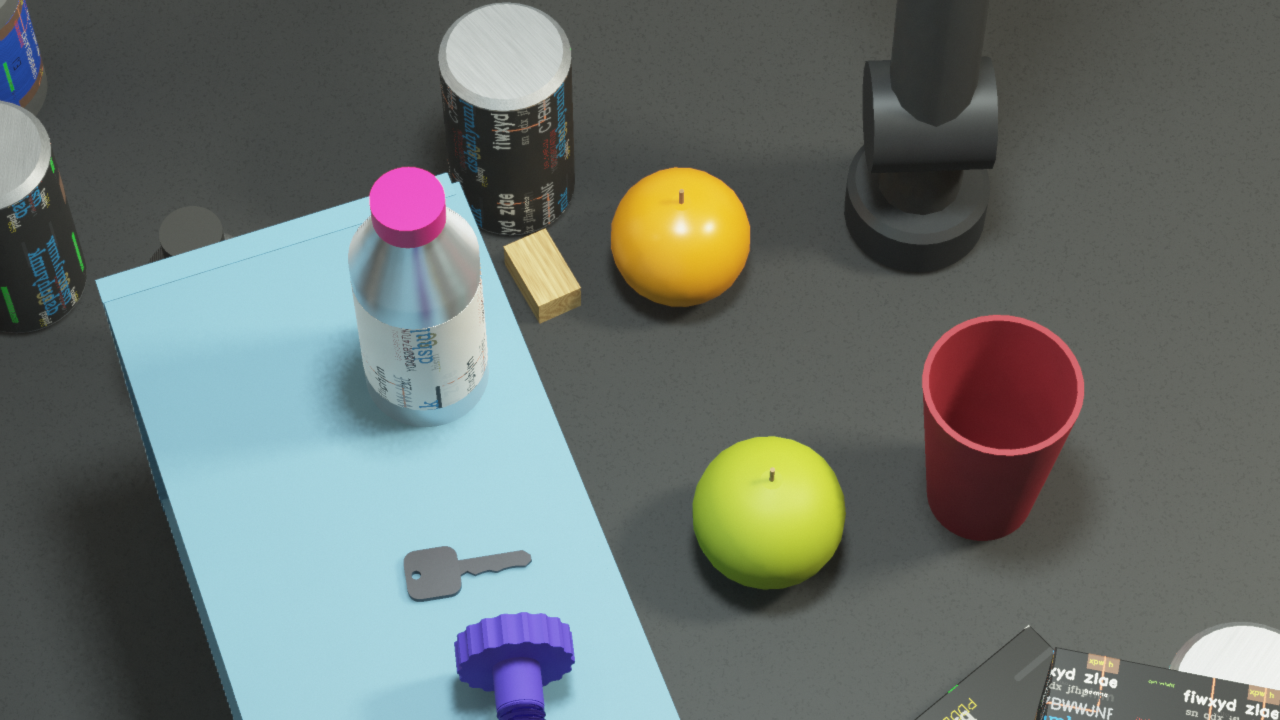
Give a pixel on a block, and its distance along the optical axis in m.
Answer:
[542, 276], 1.560 m

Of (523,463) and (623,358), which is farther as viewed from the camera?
(623,358)

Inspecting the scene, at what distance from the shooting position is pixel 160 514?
1.511m

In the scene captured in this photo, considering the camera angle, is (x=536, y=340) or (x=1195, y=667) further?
(x=536, y=340)

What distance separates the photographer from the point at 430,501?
1289mm

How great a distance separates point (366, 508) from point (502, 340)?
0.100 metres

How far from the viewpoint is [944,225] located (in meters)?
1.556

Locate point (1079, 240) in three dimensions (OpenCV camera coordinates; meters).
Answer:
(0.231, -0.063, 1.593)

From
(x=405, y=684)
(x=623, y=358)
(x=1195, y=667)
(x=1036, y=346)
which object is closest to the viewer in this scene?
(x=405, y=684)

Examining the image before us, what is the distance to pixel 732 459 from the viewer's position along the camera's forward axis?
4.777 ft

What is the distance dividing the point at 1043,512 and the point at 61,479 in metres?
0.492

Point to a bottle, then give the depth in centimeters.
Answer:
(418, 302), 122.1 centimeters

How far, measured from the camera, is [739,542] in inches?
56.78

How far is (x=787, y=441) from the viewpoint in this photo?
146.6 centimetres

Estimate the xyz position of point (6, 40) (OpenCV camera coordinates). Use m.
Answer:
(-0.327, -0.165, 1.565)

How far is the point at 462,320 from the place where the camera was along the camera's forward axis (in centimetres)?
124.5

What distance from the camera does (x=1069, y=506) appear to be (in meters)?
1.514

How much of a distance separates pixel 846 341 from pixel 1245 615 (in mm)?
245

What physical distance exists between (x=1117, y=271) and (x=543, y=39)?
327 mm
